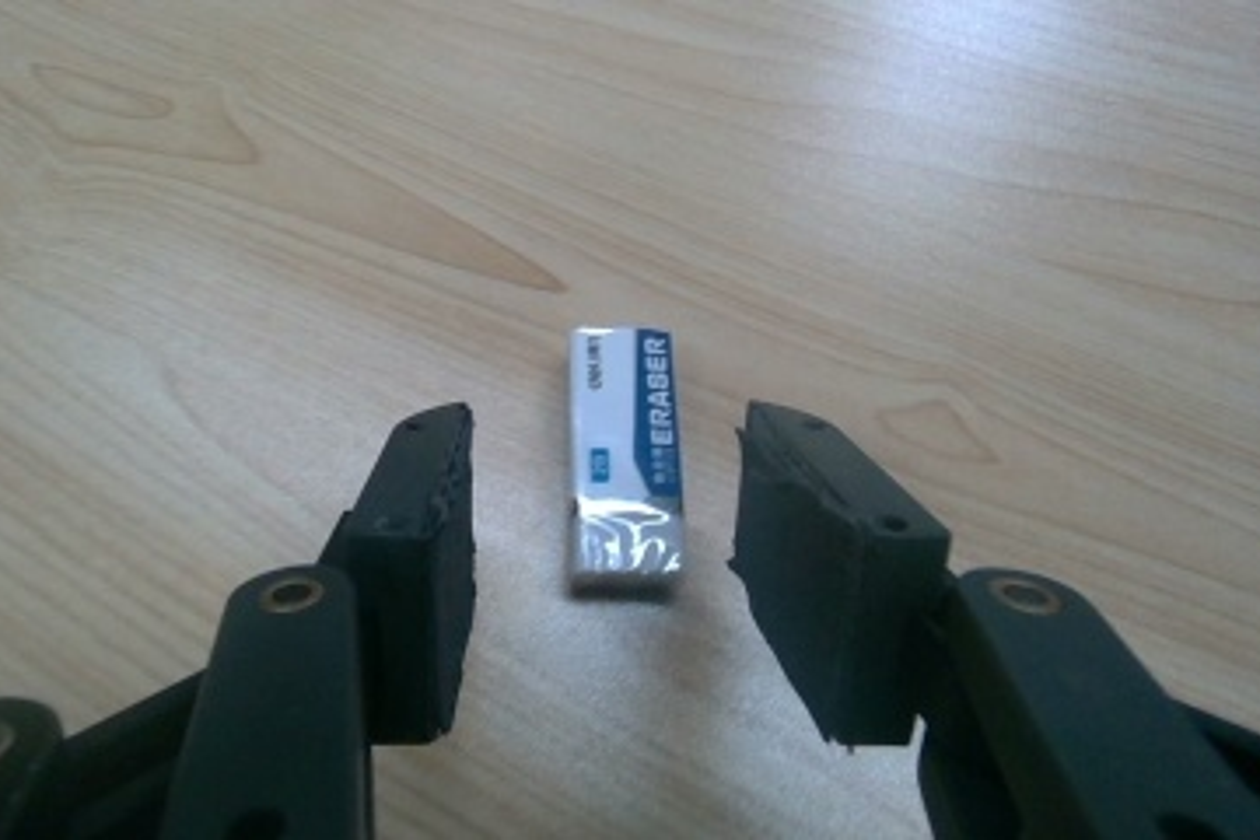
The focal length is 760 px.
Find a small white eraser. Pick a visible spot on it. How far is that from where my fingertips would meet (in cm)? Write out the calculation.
Where the fingertips would meet: pixel (601, 463), depth ≈ 11.2 cm
Small white eraser: pixel (628, 453), depth ≈ 12.1 cm
Ahead = object depth - fingertip depth = 12.1 - 11.2 = 0.9 cm
Right of the fingertips ≈ 0.5 cm
Down from the fingertips ≈ -0.1 cm
Total distance = √(ahead² + right² + down²) = √(0.9² + 0.5² + (-0.1)²) = 1.0 cm
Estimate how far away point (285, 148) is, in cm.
16.3
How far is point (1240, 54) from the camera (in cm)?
18.0
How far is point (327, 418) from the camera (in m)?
0.14
